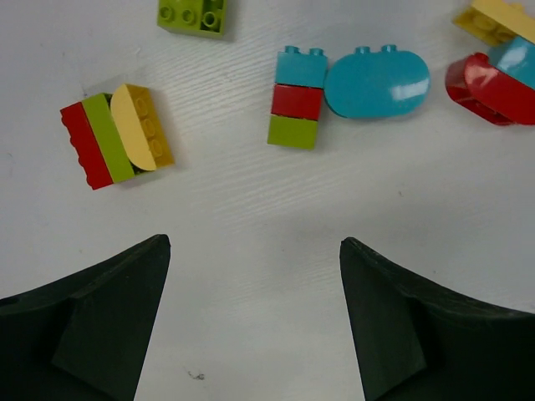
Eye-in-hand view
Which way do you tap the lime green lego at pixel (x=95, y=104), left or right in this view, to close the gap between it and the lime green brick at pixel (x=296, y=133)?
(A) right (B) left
A
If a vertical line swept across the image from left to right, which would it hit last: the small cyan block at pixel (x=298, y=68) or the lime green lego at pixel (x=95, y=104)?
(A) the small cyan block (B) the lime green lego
A
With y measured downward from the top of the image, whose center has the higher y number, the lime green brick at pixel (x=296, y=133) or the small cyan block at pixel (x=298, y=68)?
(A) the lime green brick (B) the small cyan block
A
